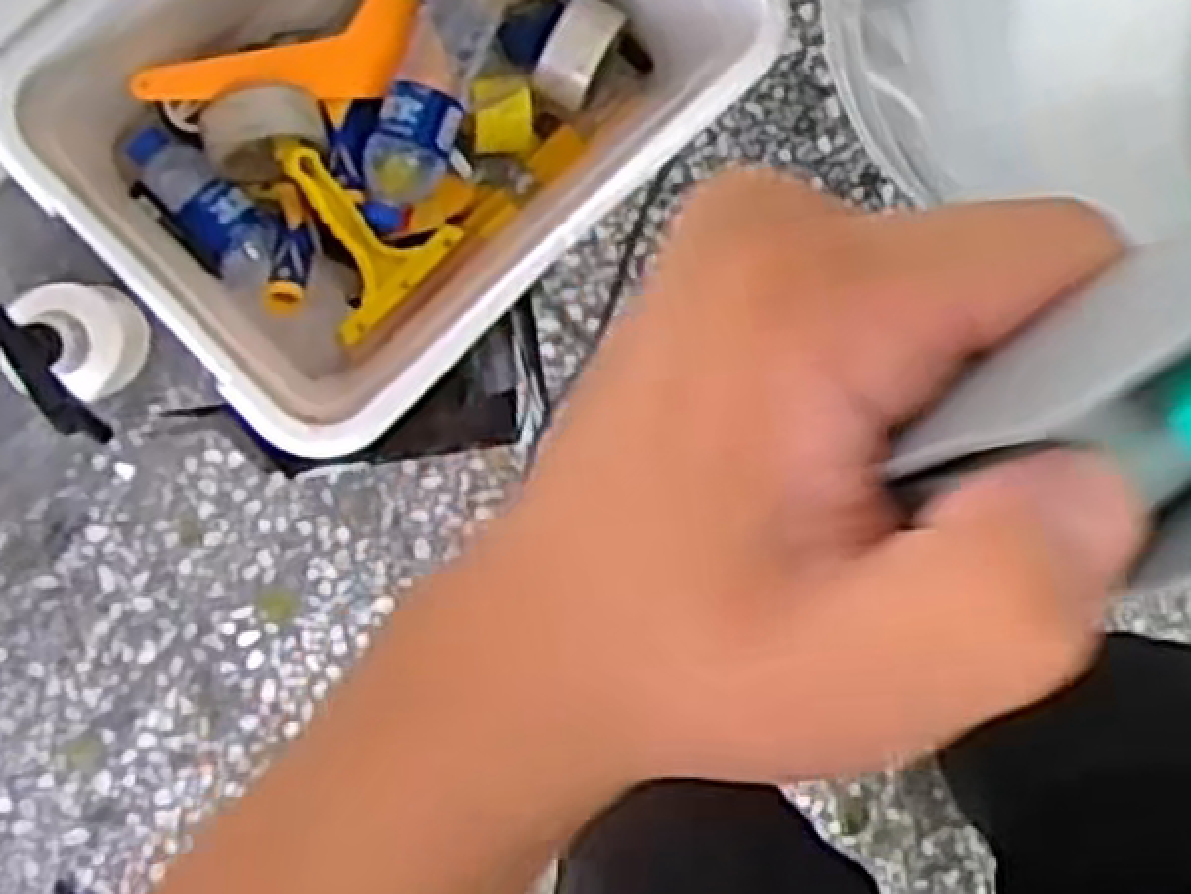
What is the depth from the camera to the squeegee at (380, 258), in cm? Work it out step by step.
Edges: (276, 151), (455, 250)
True size parallel to the image plane ≈ 15.4 cm
Size in pixels = √((455 - 276)² + (250 - 151)²) = 205 px
Focal length ≈ 1450 px
Distance = focal length × true size / size in pixels = 1450 × 15.4 / 205 = 108.9 cm
